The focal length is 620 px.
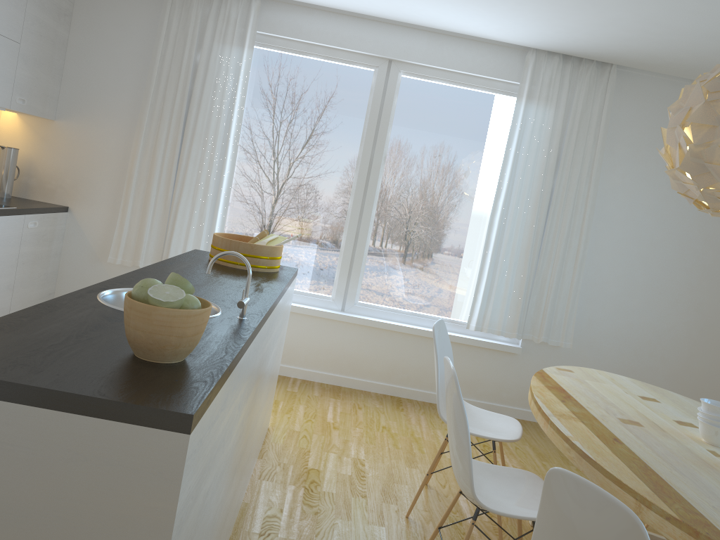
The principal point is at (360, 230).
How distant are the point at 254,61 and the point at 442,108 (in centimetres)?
144

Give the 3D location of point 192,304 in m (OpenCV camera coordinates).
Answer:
(-0.40, 0.18, 1.49)

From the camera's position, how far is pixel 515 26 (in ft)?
13.3

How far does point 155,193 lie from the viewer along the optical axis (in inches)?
177

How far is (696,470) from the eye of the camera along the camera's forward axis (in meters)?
2.11

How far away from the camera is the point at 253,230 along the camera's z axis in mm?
4698

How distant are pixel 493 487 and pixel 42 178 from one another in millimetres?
3842

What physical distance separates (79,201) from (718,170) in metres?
4.09

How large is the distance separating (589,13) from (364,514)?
2.94 meters

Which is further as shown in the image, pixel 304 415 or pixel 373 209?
pixel 373 209

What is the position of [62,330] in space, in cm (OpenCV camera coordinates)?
(-75, 25, 157)

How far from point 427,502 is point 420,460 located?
19.8 inches

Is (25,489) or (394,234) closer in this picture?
(25,489)

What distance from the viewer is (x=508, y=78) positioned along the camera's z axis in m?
4.57

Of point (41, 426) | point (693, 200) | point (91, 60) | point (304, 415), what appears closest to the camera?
point (41, 426)

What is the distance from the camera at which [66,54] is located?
178 inches

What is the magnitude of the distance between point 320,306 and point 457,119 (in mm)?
1749

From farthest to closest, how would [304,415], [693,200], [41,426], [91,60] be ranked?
1. [91,60]
2. [304,415]
3. [693,200]
4. [41,426]

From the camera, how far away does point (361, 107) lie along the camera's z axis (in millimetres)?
4656

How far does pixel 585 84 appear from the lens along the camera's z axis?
14.8ft

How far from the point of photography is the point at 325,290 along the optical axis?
473 cm

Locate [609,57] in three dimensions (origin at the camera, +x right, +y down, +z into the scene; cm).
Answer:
(174, -121, 434)
